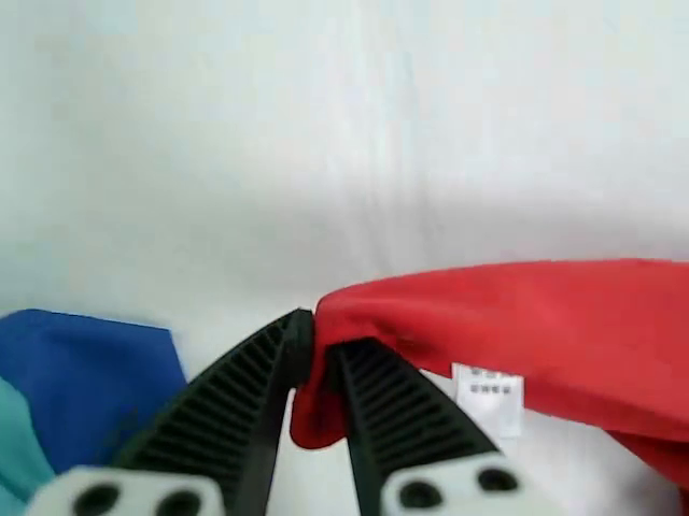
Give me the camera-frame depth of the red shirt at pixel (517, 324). approximately 5.1 inches
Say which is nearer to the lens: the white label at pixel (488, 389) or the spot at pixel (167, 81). the white label at pixel (488, 389)
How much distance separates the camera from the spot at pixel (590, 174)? approximately 6.6 inches
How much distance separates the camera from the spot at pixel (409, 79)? approximately 6.9 inches
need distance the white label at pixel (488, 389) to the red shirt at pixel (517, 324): approximately 0.7 inches
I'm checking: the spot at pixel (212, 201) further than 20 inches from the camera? no
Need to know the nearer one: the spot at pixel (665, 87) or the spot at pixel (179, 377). the spot at pixel (665, 87)
